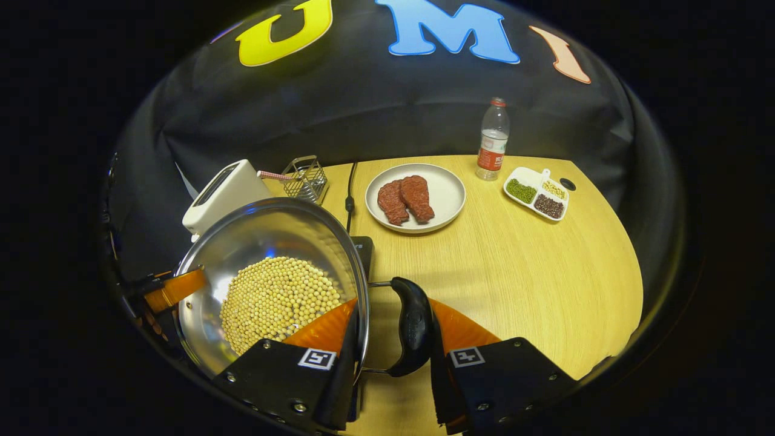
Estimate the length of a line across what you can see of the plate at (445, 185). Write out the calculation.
Real span ≈ 21.0 cm
Opposite edges: (365, 198), (465, 198)
Apparent span = 465 − 365 = 100 px
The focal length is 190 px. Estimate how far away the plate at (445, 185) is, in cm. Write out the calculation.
Distance from the camera = focal length × real span ÷ apparent span = 190 × 21.0 ÷ 100 = 39.9 cm
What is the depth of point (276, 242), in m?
0.216
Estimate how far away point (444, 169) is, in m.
0.426
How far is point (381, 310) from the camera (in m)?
0.265
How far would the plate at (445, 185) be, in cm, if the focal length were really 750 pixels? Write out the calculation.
Distance from the camera = focal length × real span ÷ apparent span = 750 × 21.0 ÷ 100 = 157.5 cm
